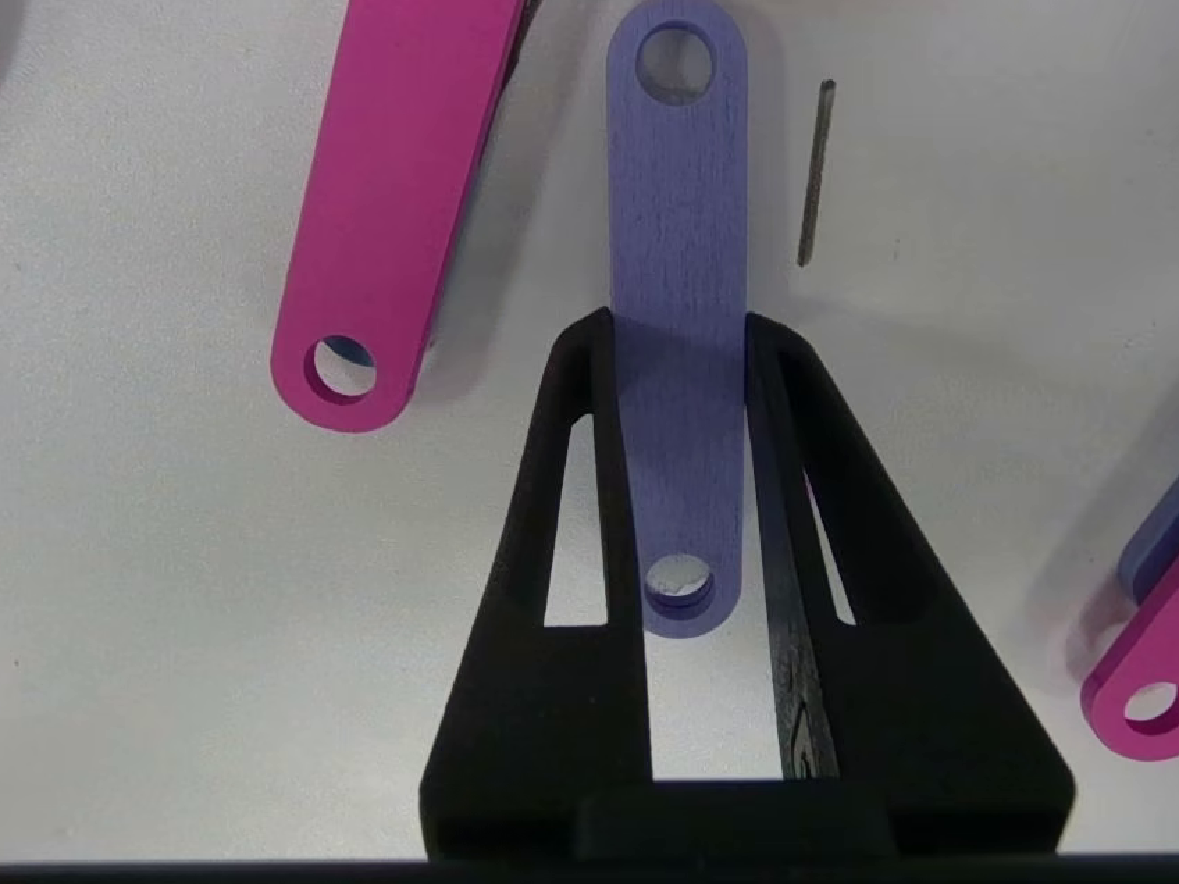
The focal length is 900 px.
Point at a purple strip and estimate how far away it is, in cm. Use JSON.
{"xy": [677, 300], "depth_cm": 11.7}
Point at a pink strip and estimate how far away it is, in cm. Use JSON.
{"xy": [398, 149], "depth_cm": 11.4}
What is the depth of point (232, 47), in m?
0.120
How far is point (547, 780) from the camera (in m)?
0.067
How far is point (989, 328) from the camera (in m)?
0.129
